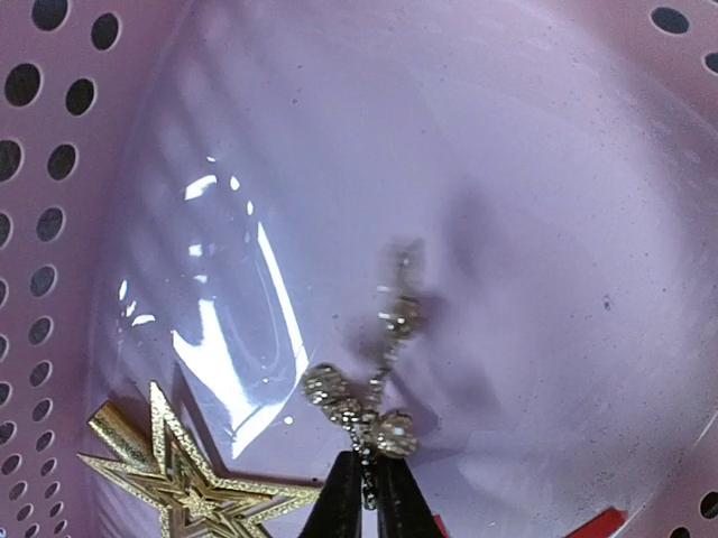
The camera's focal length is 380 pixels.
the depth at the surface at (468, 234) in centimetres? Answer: 7.8 cm or so.
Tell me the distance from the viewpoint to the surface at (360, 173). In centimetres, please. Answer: Maybe 7.8 cm.
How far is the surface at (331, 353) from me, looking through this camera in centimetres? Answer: 8.7 cm, roughly.
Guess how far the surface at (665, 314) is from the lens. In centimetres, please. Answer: Around 7.6 cm.
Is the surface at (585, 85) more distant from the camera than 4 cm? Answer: Yes
